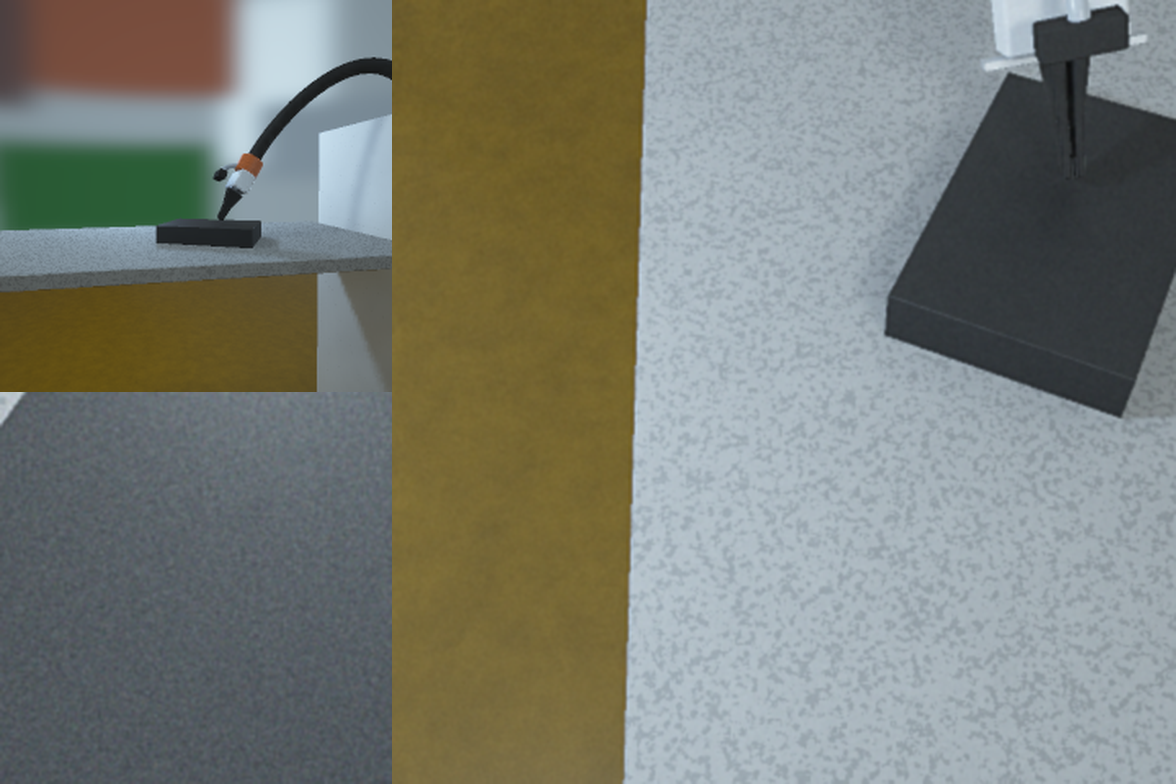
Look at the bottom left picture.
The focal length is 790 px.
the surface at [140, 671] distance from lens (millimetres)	128
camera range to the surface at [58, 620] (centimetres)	13.5
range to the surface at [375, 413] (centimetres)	13.3
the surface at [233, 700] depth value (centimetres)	12.2
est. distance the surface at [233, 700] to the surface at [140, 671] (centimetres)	1.6
